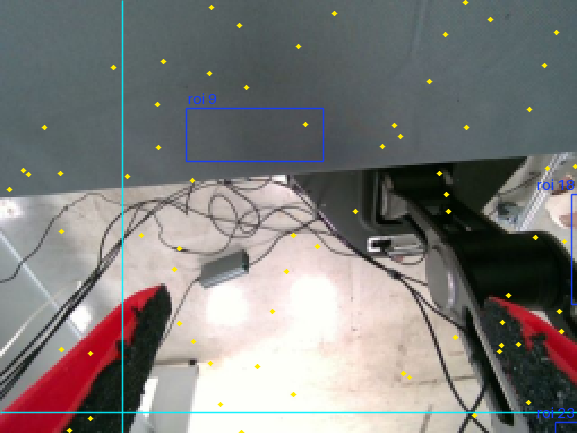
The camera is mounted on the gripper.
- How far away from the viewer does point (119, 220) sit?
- 1.32 m or so.
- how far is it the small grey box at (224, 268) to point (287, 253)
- Somewhere around 0.26 m.
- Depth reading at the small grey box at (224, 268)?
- It's roughly 1.41 m from the lens.
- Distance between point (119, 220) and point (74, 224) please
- Best guess: 0.19 m.
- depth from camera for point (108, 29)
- The camera is 0.17 m from point (108, 29).
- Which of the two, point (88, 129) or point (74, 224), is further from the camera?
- Point (74, 224) is the farther one.
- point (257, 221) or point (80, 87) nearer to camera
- Point (80, 87) sits closer.
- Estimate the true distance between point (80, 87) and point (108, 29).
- Somewhere around 0.04 m.
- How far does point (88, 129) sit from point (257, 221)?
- 1.15 m
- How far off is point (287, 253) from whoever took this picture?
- Approximately 1.46 m.
